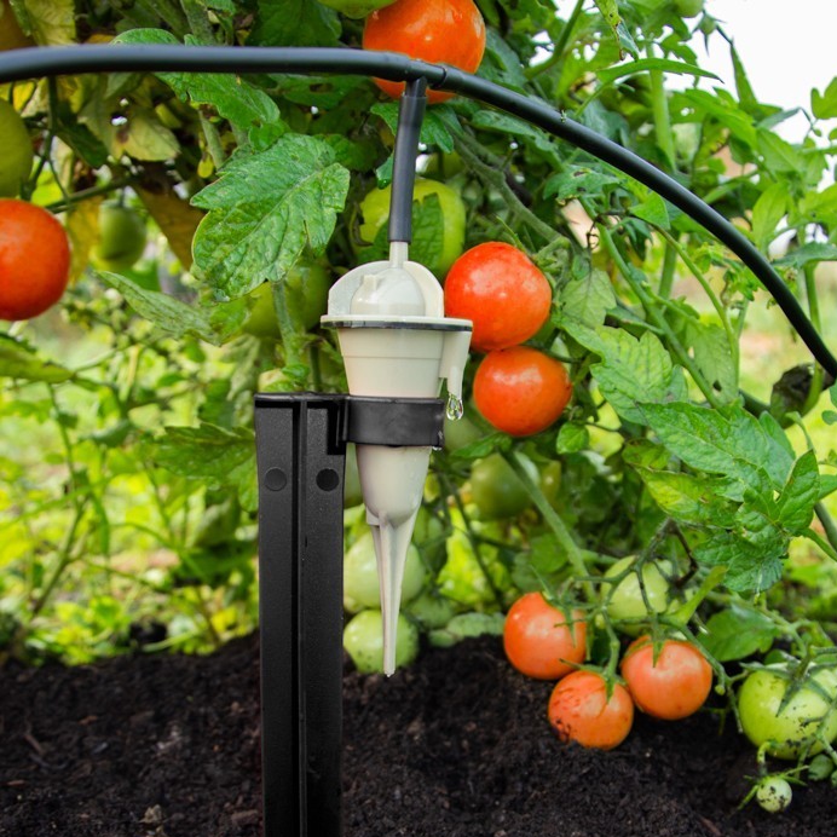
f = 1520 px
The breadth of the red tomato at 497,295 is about 44 millimeters.
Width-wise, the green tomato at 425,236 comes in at 48 millimeters.
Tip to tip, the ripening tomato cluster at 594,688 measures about 99 millimeters.
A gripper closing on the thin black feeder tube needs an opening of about 8 millimeters.
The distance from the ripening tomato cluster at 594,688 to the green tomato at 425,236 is 234 millimeters.
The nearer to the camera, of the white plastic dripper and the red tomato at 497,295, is the white plastic dripper.
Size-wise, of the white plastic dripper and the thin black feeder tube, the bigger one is the white plastic dripper.
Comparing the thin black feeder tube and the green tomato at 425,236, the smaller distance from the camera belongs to the thin black feeder tube.
